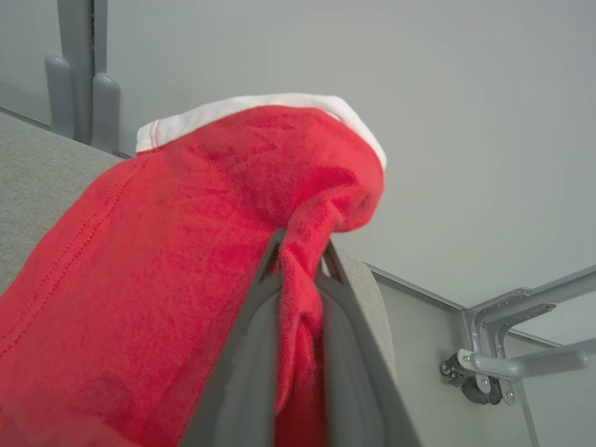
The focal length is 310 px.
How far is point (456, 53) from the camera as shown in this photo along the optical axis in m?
0.38

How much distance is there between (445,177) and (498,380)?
0.54 metres

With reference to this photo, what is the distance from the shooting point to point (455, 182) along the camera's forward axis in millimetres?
543

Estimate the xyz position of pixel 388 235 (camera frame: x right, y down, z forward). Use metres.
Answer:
(0.202, 0.026, 0.678)

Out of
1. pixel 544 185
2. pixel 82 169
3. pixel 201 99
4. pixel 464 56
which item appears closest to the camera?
pixel 82 169

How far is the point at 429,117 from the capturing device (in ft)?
1.48

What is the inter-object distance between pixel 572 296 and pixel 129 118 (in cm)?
97.1

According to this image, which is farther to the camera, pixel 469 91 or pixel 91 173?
pixel 469 91

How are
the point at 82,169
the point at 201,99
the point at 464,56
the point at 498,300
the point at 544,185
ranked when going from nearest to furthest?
the point at 82,169, the point at 464,56, the point at 201,99, the point at 544,185, the point at 498,300

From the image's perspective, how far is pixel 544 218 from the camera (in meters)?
0.58

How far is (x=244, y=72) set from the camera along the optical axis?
424mm

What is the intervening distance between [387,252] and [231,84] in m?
0.50

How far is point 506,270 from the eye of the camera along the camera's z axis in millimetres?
743

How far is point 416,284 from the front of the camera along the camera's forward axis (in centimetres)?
83.0

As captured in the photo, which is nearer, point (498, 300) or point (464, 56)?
point (464, 56)

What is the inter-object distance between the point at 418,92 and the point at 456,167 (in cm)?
16.4

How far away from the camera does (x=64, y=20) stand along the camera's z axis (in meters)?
0.39

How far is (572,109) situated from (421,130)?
213 mm

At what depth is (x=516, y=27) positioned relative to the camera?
350 millimetres

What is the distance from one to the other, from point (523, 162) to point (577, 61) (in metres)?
0.17

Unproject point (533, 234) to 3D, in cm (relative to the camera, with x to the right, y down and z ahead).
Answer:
(49.9, 2.4, 62.4)

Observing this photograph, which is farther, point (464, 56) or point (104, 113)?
point (104, 113)

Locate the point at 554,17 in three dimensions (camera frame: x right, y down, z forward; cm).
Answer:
(30.5, -24.5, 33.7)
